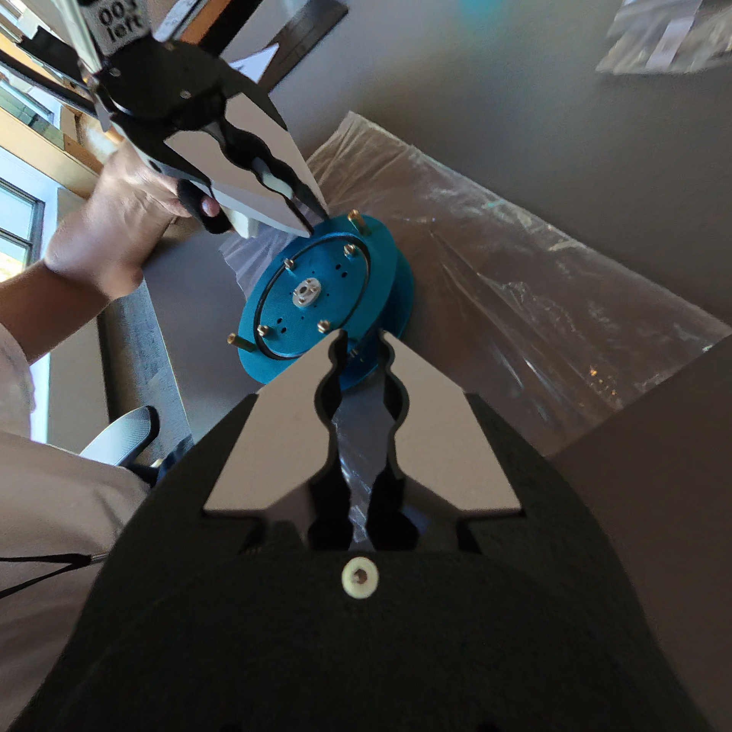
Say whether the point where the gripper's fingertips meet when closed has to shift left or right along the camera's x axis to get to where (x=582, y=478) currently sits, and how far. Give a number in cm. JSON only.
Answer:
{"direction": "right", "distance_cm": 8.4}

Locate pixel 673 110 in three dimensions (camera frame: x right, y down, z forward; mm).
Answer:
(147, -122, 147)

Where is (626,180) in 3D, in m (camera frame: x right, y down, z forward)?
(0.124, -0.089, 0.147)

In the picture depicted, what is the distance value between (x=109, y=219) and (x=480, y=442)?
42.4 cm

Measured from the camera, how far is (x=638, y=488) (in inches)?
4.30

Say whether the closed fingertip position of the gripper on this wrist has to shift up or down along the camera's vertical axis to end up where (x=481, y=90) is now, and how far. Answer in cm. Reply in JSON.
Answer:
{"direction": "up", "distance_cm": 17.5}

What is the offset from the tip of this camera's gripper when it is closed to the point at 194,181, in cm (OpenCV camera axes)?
(-10.6, -10.0, 3.9)

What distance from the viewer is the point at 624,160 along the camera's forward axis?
15.0cm

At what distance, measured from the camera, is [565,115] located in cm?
17.4

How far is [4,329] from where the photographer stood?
0.35 m

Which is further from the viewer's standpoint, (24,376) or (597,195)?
(24,376)

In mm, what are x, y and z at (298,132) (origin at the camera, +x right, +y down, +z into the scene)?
(-70, -242, 318)

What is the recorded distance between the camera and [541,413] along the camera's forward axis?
0.13 metres

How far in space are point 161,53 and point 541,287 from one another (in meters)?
0.28

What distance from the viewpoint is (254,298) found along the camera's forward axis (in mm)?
213

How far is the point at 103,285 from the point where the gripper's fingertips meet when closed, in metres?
0.44

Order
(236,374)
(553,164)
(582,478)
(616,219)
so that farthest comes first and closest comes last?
(236,374) → (553,164) → (616,219) → (582,478)

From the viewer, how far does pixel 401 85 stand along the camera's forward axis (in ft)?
0.85

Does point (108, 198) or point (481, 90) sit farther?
point (108, 198)

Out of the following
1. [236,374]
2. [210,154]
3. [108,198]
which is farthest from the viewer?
[108,198]

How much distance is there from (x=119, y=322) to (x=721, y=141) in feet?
9.45

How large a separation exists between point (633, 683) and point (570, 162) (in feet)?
0.68

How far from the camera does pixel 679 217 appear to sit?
13.1cm

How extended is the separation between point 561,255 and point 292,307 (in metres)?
0.15

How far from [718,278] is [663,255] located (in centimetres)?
2.0

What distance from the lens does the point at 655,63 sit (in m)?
0.16

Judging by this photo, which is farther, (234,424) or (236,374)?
(236,374)
